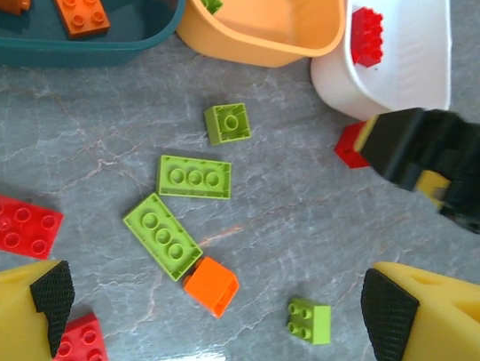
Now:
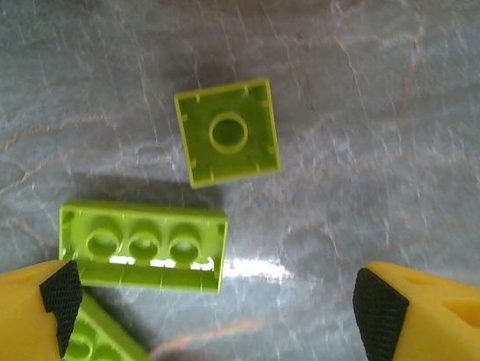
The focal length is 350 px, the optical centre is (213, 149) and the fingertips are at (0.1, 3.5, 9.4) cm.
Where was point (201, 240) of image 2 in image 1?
[218, 176]
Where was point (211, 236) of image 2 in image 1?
[223, 174]
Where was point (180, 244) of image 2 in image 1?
[210, 178]
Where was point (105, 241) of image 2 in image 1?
[177, 176]
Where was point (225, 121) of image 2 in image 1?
[230, 118]
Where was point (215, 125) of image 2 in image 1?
[226, 119]
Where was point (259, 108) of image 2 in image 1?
[241, 114]
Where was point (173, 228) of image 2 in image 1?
[207, 169]
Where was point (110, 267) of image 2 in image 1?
[180, 190]
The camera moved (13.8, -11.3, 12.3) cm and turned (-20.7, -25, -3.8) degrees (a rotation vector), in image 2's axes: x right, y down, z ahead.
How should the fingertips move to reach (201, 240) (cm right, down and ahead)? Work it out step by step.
Match in image 1: (218, 176)
Lens distortion: small
With the camera's turn undone = (218, 176) rotated by (20.7, 25, 3.8) degrees = (390, 46)
Disparity in y = 46 - 240 = -194 px
Pixels from centre = 46 - 149 = -103 px
Depth = (focal length * move down - pixels from centre * move ahead) / disparity = (350 * (-11.3) - (-103) * 12.3) / (-194) = (-3955 - (-1266.9)) / (-194) = -2688.1 / (-194) = 13.9 cm
Right of the camera = (x - centre x) * depth / focal length = (201 - 213) * 13.9 / 350 = -0.5 cm
Down from the camera = (y - centre y) * depth / focal length = (240 - 149) * 13.9 / 350 = 3.6 cm
Offset = (right, down, depth) - fingertips = (-0.5, 3.6, 13.9) - (0.1, 3.5, 9.4) = (-0.6, 0.1, 4.5) cm
Between the fingers? no
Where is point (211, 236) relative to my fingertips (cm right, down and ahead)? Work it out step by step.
Match in image 1: (223, 174)
Lens distortion: small
With the camera's turn undone = (223, 174) rotated by (20.7, 25, 3.8) degrees = (397, 44)
Disparity in y = 44 - 236 = -192 px
Pixels from centre = 44 - 149 = -105 px
Depth = (focal length * move down - pixels from centre * move ahead) / disparity = (350 * (-11.3) - (-105) * 12.3) / (-192) = (-3955 - (-1291.5)) / (-192) = -2663.5 / (-192) = 13.9 cm
Right of the camera = (x - centre x) * depth / focal length = (211 - 213) * 13.9 / 350 = -0.1 cm
Down from the camera = (y - centre y) * depth / focal length = (236 - 149) * 13.9 / 350 = 3.5 cm
Offset = (right, down, depth) - fingertips = (-0.1, 3.5, 13.9) - (0.1, 3.5, 9.4) = (-0.2, 0.0, 4.5) cm
Between the fingers? no
